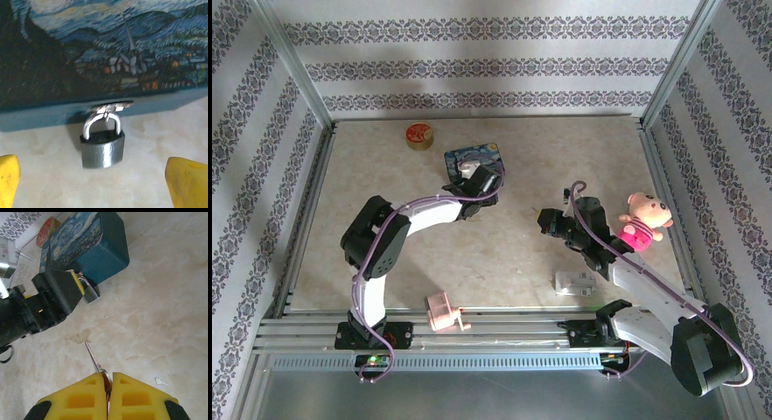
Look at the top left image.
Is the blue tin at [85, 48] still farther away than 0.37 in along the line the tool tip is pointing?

Yes

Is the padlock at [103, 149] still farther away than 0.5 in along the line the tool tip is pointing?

Yes

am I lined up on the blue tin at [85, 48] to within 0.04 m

No

